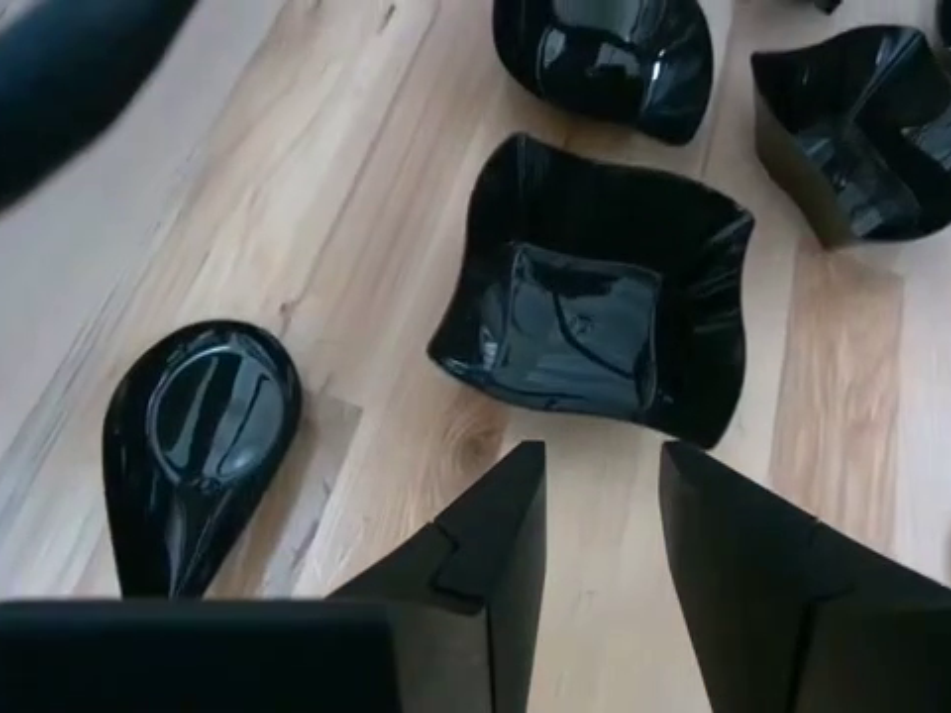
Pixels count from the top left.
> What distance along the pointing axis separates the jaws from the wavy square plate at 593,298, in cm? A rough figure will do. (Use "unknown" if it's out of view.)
12
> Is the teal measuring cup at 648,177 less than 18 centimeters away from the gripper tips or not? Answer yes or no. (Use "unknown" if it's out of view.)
unknown
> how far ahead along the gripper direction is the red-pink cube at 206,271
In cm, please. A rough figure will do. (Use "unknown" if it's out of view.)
unknown
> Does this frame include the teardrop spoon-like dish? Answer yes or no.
Yes
